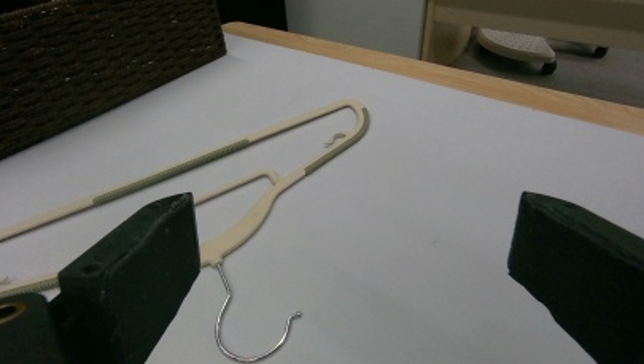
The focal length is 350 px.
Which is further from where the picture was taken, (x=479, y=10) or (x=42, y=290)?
(x=479, y=10)

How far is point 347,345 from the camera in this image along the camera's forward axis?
0.657 feet

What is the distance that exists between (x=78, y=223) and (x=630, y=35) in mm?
1487

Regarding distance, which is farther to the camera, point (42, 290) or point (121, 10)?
point (121, 10)

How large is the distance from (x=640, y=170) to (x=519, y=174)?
9.6 centimetres

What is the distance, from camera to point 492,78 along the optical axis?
458 millimetres

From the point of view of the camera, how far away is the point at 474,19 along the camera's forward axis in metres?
1.323

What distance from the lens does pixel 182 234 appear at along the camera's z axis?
8.3cm

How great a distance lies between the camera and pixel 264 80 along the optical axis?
46.2 centimetres

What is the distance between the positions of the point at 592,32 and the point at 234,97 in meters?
1.270

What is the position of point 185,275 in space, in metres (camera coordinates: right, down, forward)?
(-0.033, 0.023, 0.084)

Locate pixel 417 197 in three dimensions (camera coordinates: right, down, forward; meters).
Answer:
(0.078, 0.013, 0.283)

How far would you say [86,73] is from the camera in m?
0.394

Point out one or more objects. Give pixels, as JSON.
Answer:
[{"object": "hanger", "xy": [283, 185]}]

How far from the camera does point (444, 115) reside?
0.369 meters

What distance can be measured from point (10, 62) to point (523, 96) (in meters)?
0.563

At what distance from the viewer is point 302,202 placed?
289 millimetres
